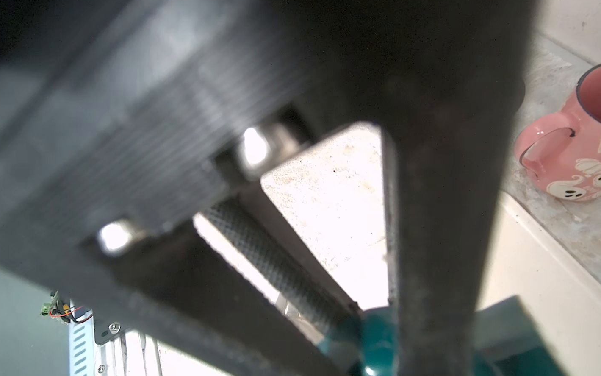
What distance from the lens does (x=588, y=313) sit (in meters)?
0.29

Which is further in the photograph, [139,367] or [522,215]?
[139,367]

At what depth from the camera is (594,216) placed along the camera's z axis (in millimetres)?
331

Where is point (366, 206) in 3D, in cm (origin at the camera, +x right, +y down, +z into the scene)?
(9.3, 2.6, 40.5)

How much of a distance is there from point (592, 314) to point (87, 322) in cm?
64.6

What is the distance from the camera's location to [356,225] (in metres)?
0.40

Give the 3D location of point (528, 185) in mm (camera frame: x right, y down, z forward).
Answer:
(294, -3, 366)

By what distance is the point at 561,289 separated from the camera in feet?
0.99

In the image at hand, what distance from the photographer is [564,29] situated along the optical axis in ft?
1.42

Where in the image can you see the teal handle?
(376, 355)

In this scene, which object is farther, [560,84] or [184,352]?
[560,84]

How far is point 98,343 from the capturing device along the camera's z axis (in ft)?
1.32

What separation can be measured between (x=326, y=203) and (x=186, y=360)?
27.0cm

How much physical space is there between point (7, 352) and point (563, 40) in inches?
38.05

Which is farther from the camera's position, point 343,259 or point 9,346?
point 9,346

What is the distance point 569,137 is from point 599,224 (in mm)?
121

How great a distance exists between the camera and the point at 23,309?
0.47m

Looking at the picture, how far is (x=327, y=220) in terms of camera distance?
1.341 feet
